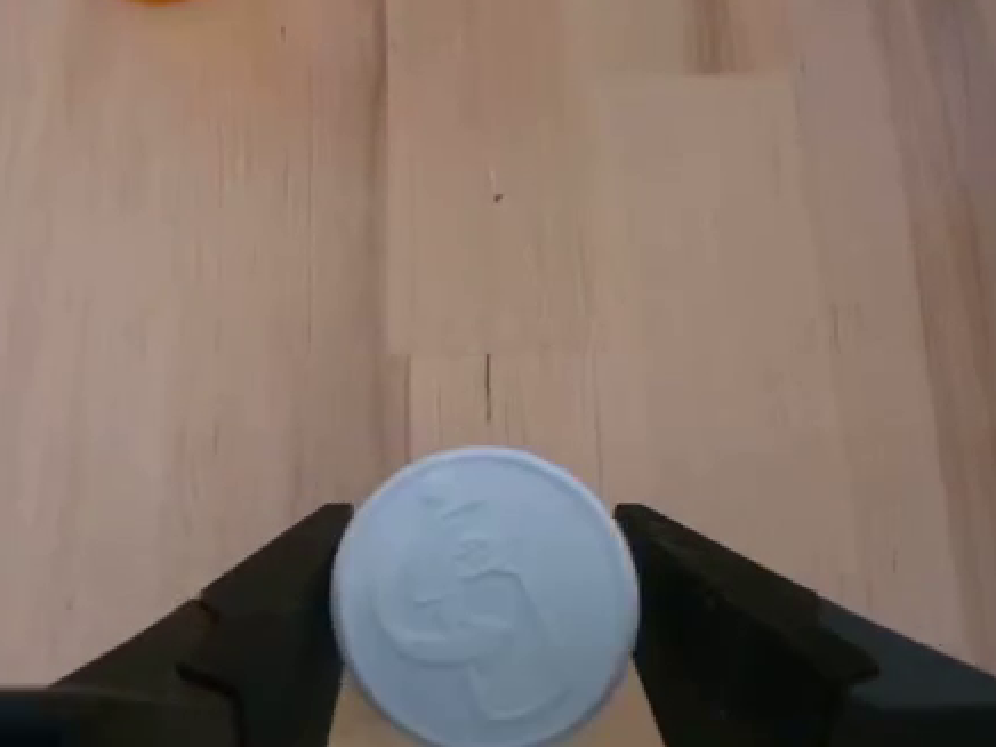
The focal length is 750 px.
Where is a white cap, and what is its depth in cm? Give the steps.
Location: (485, 601)
Edges: (377, 493), (596, 711)
Size in pixels = √((596 - 377)² + (711 - 493)²) = 309 px
True size ≈ 3.4 cm
Depth = focal length × true size / size in pixels = 750 × 3.4 / 309 = 8.3 cm
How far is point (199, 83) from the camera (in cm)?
17.0
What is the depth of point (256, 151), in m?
0.166
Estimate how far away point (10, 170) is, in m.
0.166
